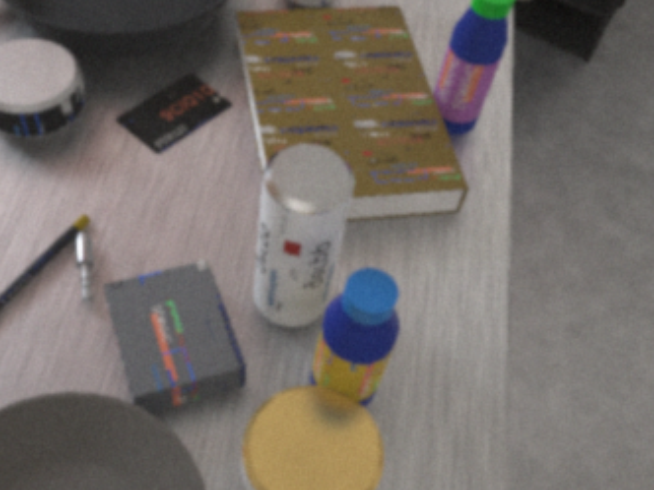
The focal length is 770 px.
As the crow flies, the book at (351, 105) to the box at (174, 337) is 0.26 metres.
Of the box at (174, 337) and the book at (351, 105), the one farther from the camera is the book.
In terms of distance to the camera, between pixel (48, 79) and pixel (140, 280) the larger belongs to pixel (48, 79).
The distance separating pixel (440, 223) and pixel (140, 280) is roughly 0.24 metres.
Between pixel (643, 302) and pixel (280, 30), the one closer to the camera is pixel (280, 30).
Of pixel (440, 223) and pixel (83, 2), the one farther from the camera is pixel (83, 2).
